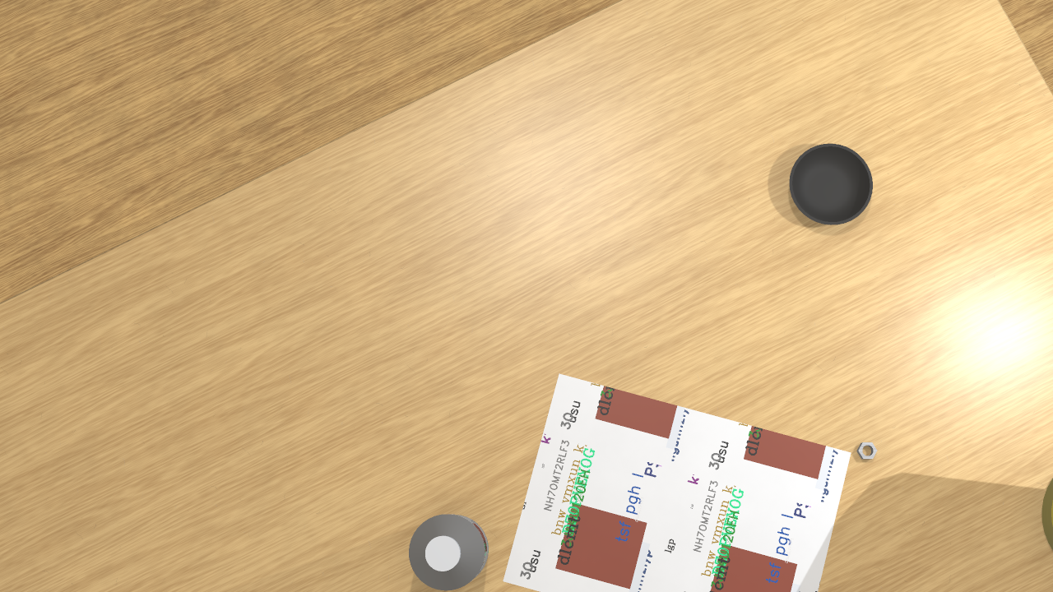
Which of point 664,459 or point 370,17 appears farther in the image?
point 370,17

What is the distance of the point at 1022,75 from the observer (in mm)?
1505

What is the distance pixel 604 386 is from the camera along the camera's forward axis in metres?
1.460

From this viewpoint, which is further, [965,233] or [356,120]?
[356,120]

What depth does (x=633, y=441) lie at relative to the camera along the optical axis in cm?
145.1

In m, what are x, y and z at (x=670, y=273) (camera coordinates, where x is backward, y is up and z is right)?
(-1.477, 0.023, 0.145)

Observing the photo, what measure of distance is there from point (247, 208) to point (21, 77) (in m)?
0.987

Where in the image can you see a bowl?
(831,184)

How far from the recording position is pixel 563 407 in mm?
1457

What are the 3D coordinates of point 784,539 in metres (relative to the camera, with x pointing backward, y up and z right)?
(-1.436, -0.238, 0.251)

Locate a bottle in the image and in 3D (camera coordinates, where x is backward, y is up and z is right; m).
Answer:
(448,551), at (-1.262, -0.219, -0.067)

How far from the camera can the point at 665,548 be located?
1.436 m

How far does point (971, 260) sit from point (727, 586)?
1.338ft

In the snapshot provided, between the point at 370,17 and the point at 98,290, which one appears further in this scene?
the point at 370,17

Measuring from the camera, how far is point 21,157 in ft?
7.481

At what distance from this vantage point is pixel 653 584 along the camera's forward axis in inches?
56.32

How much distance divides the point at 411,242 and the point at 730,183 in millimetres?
328

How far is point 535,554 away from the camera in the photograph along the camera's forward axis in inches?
56.52

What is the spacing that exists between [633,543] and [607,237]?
30.5 cm
